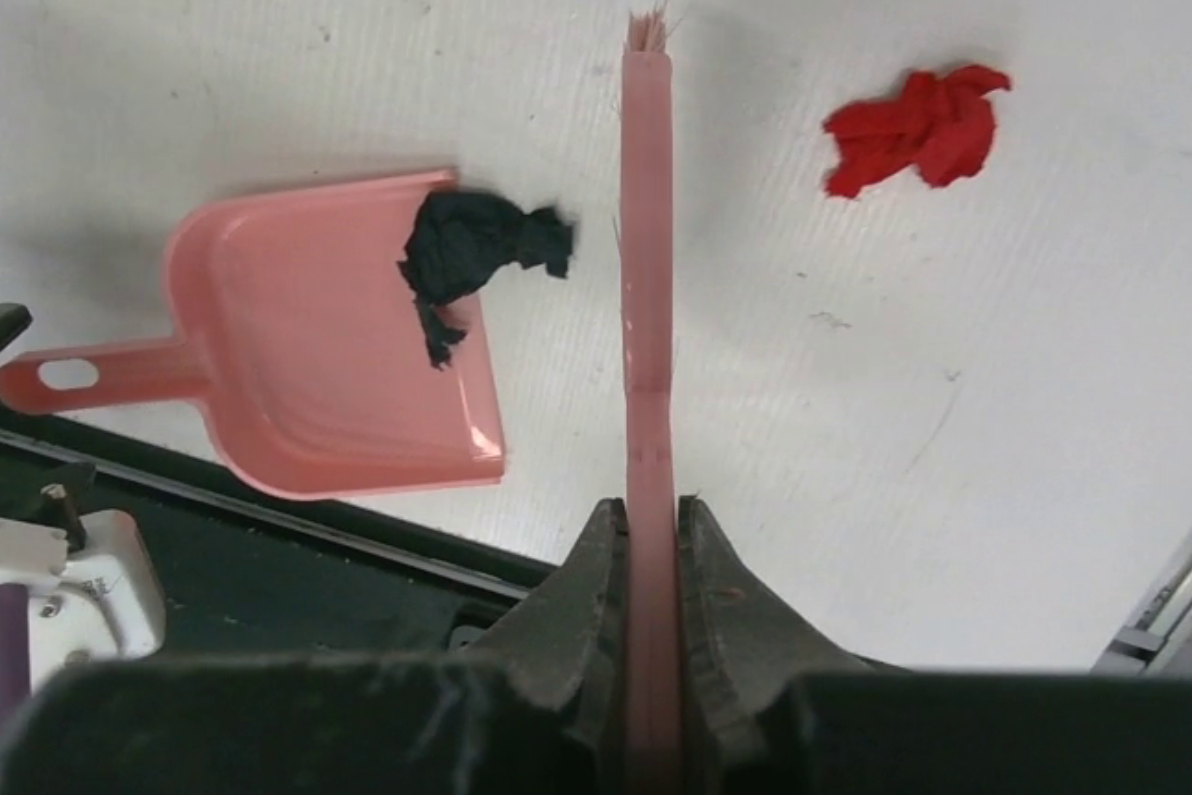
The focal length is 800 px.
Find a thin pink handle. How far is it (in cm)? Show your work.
Pixel: (146, 368)
Opposite edges: (97, 346), (103, 405)
Span in the image = √((103 - 97)² + (405 - 346)²) = 59 px
Real span ≈ 2.7 cm
Depth = focal length × real span / span in the image = 800 × 2.7 / 59 = 36.6 cm
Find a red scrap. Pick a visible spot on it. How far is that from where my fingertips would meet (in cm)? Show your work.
Where the fingertips would meet: pixel (652, 506), depth ≈ 14.9 cm
Red scrap: pixel (924, 128), depth ≈ 29.2 cm
Ahead = object depth - fingertip depth = 29.2 - 14.9 = 14.3 cm
Right of the fingertips ≈ 9.9 cm
Down from the fingertips ≈ -12.1 cm
Distance = √(ahead² + right² + down²) = √(14.3² + 9.9² + (-12.1)²) = 21.2 cm
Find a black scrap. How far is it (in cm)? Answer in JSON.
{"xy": [474, 233], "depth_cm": 33.3}
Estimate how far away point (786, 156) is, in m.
0.319
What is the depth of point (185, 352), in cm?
35.9
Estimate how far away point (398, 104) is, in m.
0.322
